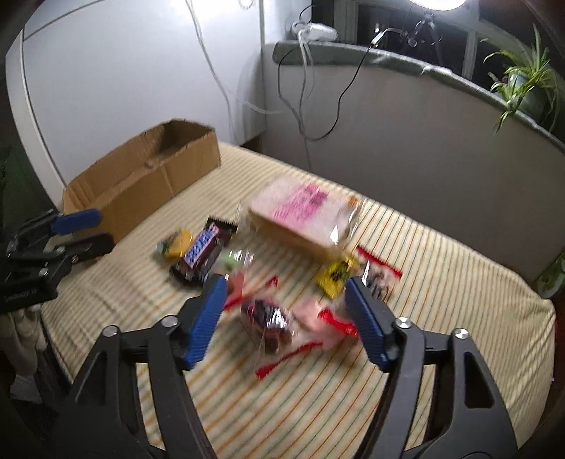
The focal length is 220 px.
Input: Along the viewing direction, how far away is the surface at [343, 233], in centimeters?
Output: roughly 19.7 centimeters
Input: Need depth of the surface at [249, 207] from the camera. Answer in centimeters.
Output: roughly 22.5 centimeters
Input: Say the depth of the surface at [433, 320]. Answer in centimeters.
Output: roughly 15.9 centimeters
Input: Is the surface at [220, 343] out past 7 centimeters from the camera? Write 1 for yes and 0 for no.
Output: 1
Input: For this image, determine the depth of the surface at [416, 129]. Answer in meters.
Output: roughly 0.431 meters
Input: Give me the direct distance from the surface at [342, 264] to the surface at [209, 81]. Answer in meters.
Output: roughly 0.522 meters
